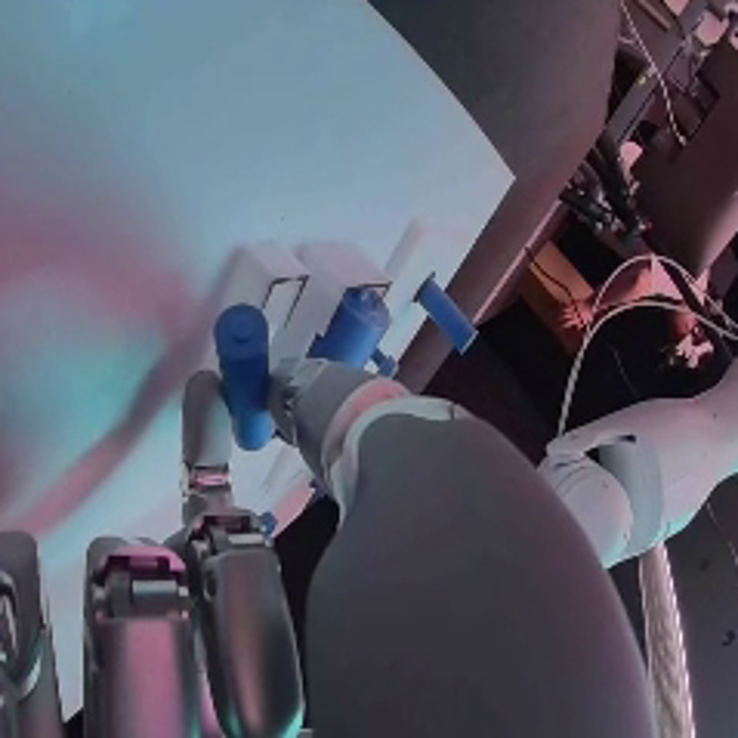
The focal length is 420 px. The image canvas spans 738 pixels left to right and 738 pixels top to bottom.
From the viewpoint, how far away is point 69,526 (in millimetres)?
110

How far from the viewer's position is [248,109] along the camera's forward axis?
8.9 centimetres

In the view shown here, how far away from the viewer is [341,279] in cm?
14.0

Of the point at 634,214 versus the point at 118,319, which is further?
the point at 634,214

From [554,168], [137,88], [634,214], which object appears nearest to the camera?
[137,88]

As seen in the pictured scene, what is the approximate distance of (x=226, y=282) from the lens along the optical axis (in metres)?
0.117

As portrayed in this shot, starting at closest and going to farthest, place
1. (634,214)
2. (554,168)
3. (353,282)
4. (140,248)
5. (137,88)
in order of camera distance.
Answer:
1. (137,88)
2. (140,248)
3. (353,282)
4. (554,168)
5. (634,214)

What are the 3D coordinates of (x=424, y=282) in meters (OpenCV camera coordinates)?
(0.035, -0.044, 0.265)

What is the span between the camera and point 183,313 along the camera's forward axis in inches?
4.27

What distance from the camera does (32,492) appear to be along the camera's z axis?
0.287 ft

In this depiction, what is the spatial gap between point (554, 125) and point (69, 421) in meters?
0.395

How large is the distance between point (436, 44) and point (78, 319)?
0.132 metres

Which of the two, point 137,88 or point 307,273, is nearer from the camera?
point 137,88

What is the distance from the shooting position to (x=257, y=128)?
94mm

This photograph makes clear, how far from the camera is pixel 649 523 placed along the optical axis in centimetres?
34.4

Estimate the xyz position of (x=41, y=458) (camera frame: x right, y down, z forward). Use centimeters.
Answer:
(-8.5, 1.5, 8.6)

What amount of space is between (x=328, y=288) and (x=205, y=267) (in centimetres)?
4.3

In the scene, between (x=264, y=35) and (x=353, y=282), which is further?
(x=353, y=282)

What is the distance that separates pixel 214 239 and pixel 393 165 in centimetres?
8.2

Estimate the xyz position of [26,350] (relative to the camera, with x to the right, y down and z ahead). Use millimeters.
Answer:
(-70, -7, 68)

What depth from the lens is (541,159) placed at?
14.97 inches

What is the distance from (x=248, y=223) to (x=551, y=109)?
298 millimetres

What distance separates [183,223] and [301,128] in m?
0.038
